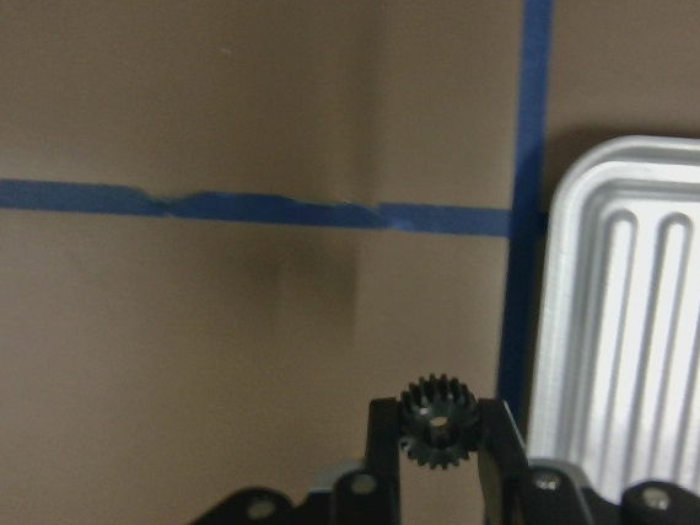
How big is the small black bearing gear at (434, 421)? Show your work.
True size ~ 2.0 cm
Edges: (400, 421), (479, 421)
Size in pixels = 479 - 400 = 79 px
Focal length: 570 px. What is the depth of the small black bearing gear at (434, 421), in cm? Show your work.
Depth = focal length * true size / size in pixels = 570 * 2.0 / 79 = 14.4 cm
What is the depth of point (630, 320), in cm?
21.3
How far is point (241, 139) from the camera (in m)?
0.193
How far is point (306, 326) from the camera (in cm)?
20.8
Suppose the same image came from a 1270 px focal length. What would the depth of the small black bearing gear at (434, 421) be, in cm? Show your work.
Depth = focal length * true size / size in pixels = 1270 * 2.0 / 79 = 32.2 cm
